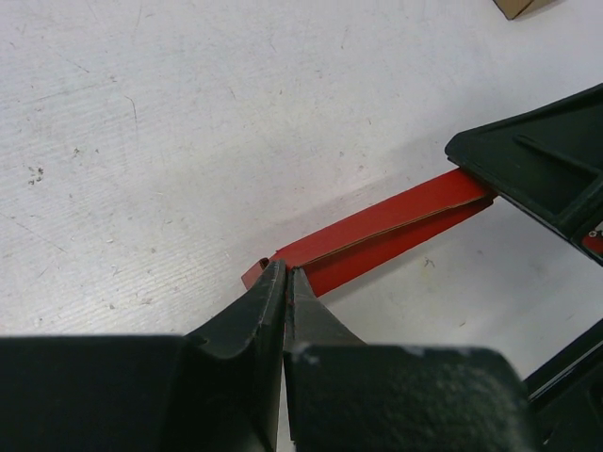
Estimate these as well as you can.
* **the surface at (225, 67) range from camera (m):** 0.264
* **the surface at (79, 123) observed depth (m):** 0.231
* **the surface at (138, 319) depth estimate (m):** 0.212
